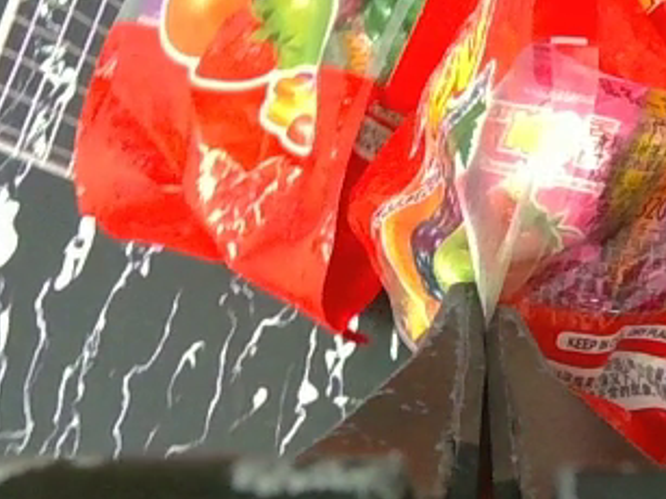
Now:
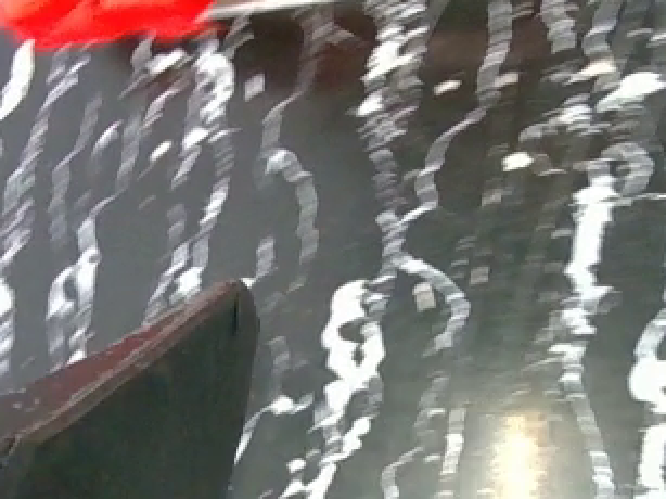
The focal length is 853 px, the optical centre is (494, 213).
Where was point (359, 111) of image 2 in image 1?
hidden
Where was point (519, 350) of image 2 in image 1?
out of view
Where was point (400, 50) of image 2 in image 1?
hidden
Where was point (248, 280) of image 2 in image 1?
out of view
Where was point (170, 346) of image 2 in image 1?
on the gripper
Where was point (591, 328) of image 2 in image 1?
out of view
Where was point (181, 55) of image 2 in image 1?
hidden
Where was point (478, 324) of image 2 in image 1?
out of view
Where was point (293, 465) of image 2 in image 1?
out of view
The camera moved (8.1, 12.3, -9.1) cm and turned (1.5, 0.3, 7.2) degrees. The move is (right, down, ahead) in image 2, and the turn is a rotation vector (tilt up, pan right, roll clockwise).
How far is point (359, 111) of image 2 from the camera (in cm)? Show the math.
In image 1: hidden, so can't triangulate
Estimated depth ≈ 37.4 cm
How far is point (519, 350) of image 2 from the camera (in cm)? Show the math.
In image 1: out of view, so can't triangulate
Estimated depth ≈ 31.8 cm
